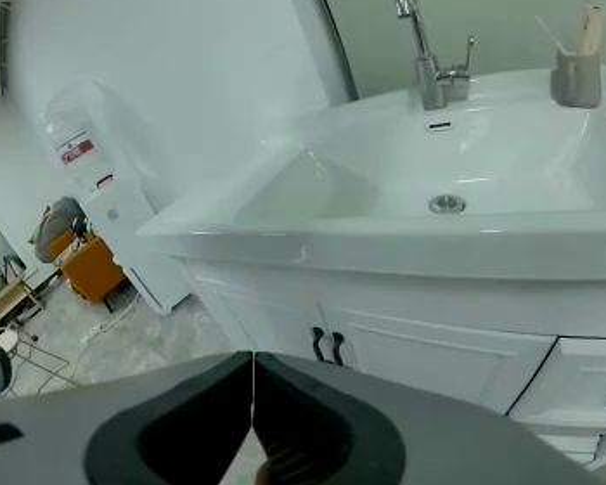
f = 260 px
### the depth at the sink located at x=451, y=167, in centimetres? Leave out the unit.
49.0

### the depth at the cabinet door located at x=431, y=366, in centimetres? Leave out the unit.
34.7

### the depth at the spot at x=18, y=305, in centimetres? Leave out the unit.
195.0

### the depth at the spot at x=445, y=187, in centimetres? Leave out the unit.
49.8

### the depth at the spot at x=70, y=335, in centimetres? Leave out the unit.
155.9

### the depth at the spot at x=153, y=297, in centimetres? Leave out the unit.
139.7

